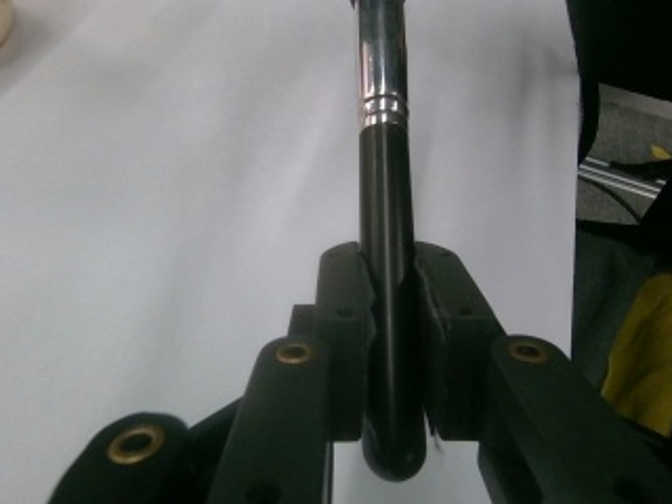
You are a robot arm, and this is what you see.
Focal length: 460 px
How far away from the viewer does the spot at <61, 425> sit?
A) 317 mm
B) 155 mm
C) 37 mm
D) 76 mm
B) 155 mm
Could you estimate how far the brush handle at pixel <385, 261> is from the camera?
A) 193 mm
B) 92 mm
C) 407 mm
B) 92 mm
Report the point-to-point distance between the brush handle at pixel <385, 261> and the spot at <112, 320>.
A) 274 mm
B) 132 mm
B) 132 mm
Depth estimate for the spot at <112, 320>, please.
A) 39 mm
B) 177 mm
C) 83 mm
D) 18 mm
B) 177 mm
What distance separates the spot at <59, 190> from the camera?
A) 135 mm
B) 207 mm
B) 207 mm
What distance is the spot at <284, 196> from the camera at?
A) 500 mm
B) 751 mm
C) 333 mm
D) 222 mm
D) 222 mm
